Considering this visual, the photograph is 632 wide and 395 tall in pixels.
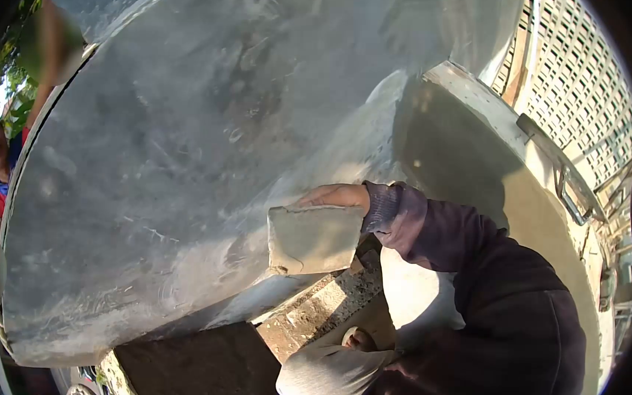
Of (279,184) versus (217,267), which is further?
(217,267)

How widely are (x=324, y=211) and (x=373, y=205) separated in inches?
3.06

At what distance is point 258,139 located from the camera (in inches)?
9.64

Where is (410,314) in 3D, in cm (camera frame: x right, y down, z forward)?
(17.8, 21.2, 35.6)

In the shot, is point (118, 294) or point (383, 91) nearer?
point (118, 294)

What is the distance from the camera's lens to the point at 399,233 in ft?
0.94

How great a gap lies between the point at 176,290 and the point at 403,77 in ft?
1.92

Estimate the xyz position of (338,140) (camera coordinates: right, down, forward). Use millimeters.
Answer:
(39, -98, 385)

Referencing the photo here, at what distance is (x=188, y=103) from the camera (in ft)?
0.49

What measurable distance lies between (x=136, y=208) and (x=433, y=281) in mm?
426

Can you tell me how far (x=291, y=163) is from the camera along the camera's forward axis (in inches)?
13.10

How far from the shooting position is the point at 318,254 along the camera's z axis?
0.819ft

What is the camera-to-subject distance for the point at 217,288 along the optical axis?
46.2 centimetres

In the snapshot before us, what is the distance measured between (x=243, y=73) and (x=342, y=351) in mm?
395

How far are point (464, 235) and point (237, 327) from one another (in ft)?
3.35

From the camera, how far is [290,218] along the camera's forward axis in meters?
0.23

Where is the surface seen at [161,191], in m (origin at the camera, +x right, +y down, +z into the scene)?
(-0.152, -0.008, 0.189)

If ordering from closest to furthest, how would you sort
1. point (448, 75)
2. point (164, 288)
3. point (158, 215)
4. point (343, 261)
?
point (158, 215), point (343, 261), point (164, 288), point (448, 75)

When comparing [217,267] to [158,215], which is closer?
[158,215]

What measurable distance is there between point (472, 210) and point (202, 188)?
1.149 ft

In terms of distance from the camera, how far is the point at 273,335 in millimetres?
1841

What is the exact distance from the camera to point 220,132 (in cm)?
19.8

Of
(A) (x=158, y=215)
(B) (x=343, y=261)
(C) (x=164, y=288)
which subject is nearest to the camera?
(A) (x=158, y=215)
